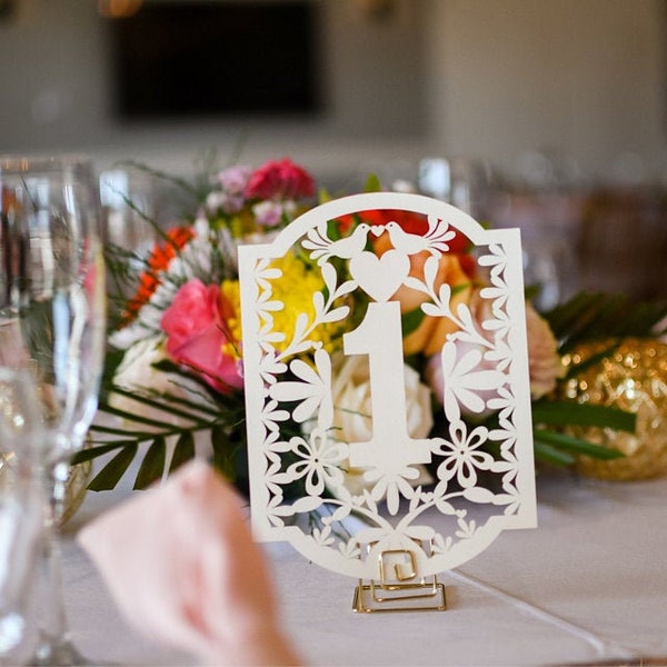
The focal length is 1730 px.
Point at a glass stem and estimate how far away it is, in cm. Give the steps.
Pixel: (53, 574)
Opposite edges: (51, 663), (53, 465)
Apparent span = sqrt((53 - 51)**2 + (663 - 465)**2) = 198 px
Physical span ~ 8.2 cm
Depth = focal length * physical span / apparent span = 1730 * 8.2 / 198 = 71.6 cm
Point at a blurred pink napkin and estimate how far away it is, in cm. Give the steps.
Pixel: (189, 569)
Opposite edges: (129, 500), (271, 663)
Apparent span = sqrt((271 - 129)**2 + (663 - 500)**2) = 216 px
Physical span ~ 8.3 cm
Depth = focal length * physical span / apparent span = 1730 * 8.3 / 216 = 66.5 cm
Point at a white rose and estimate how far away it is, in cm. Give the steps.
Pixel: (361, 412)
Opposite edges: (344, 361), (418, 484)
Apparent span = sqrt((418 - 344)**2 + (484 - 361)**2) = 144 px
Physical span ~ 7.4 cm
Depth = focal length * physical span / apparent span = 1730 * 7.4 / 144 = 88.9 cm
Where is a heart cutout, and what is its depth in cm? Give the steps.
Pixel: (380, 272)
Opposite edges: (351, 275), (409, 269)
Apparent span = sqrt((409 - 351)**2 + (275 - 269)**2) = 58 px
Physical span ~ 2.8 cm
Depth = focal length * physical span / apparent span = 1730 * 2.8 / 58 = 83.5 cm
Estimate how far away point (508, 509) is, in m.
0.827
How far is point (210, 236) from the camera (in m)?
1.017
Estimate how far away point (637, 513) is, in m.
0.965
